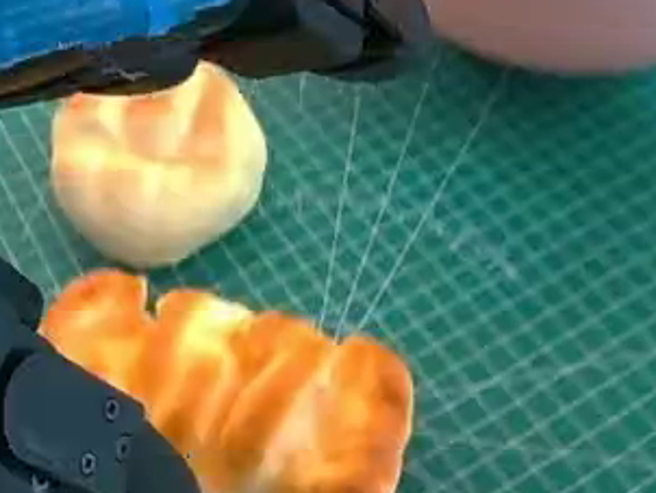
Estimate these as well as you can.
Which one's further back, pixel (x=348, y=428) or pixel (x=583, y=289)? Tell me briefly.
Pixel (x=583, y=289) is the more distant one.
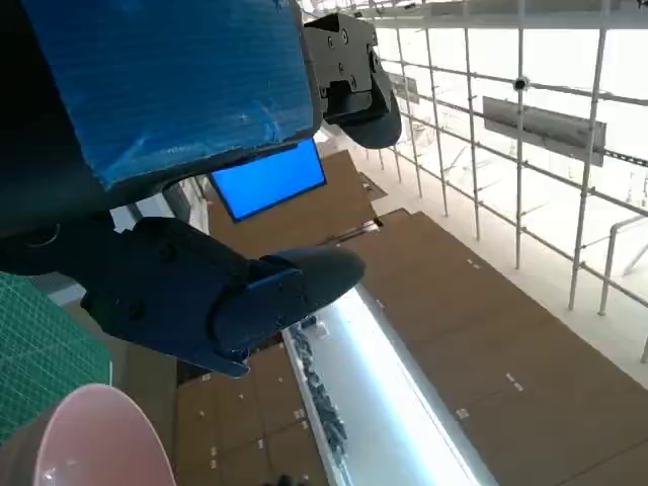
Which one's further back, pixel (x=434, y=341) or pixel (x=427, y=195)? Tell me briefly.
Pixel (x=427, y=195) is the more distant one.
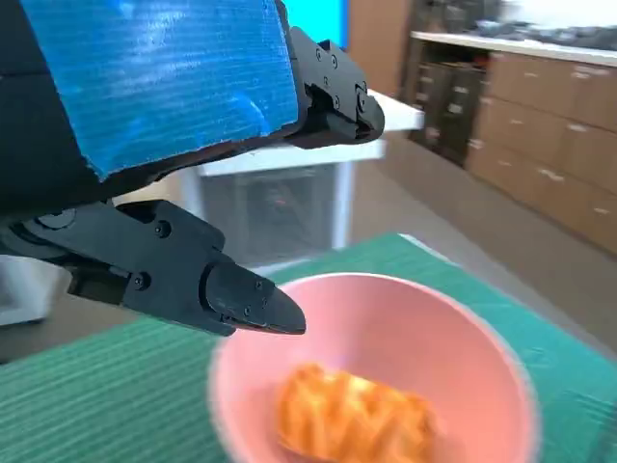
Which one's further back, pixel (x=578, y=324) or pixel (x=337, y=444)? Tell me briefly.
Pixel (x=578, y=324) is the more distant one.
